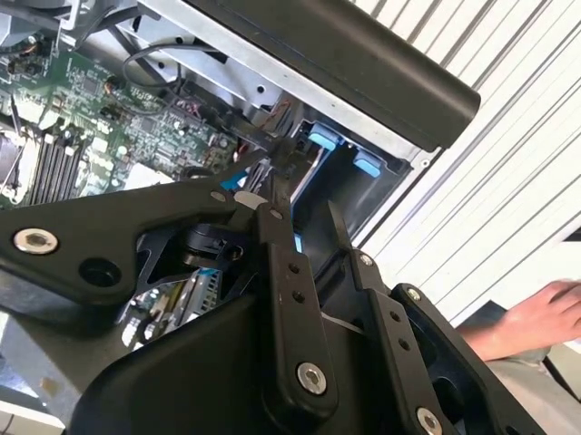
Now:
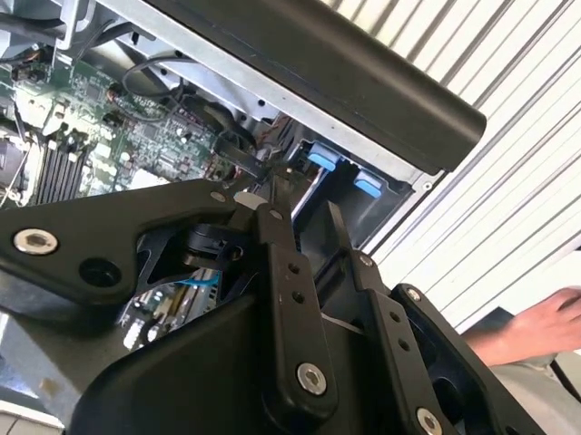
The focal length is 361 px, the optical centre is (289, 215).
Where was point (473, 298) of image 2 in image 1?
[467, 290]
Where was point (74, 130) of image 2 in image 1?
[71, 124]
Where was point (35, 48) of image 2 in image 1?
[32, 41]
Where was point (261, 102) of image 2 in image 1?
[261, 89]
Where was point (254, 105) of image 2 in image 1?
[254, 92]
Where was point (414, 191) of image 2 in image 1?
[412, 168]
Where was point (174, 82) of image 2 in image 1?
[172, 75]
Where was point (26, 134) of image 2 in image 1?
[22, 129]
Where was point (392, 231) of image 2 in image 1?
[391, 210]
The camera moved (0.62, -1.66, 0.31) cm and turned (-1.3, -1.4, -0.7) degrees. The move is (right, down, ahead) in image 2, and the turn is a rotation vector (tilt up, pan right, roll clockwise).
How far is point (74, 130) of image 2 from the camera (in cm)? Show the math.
Same point in image 1: (71, 124)
Lens distortion: small
Corrected for the turn = (71, 124) rotated by (1.3, 1.4, 0.7) degrees = (83, 114)
Shift in y = 114 - 130 = -16 px
Pixels from centre = 114 - 215 = -101 px
Depth = (focal length × move down - pixels from centre × move ahead) / shift = (361 × (-1.66) - (-101) × 0.31) / (-16) = (-599.26 - (-31.31)) / (-16) = -567.95 / (-16) = 35.5 cm
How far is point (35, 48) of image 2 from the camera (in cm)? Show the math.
Same point in image 1: (32, 41)
Lens distortion: small
Corrected for the turn = (32, 41) rotated by (1.3, 1.4, 0.7) degrees = (44, 31)
Shift in y = 31 - 48 = -17 px
Pixels from centre = 31 - 215 = -184 px
Depth = (focal length × move down - pixels from centre × move ahead) / shift = (361 × (-1.66) - (-184) × 0.31) / (-17) = (-599.26 - (-57.04)) / (-17) = -542.22 / (-17) = 31.9 cm
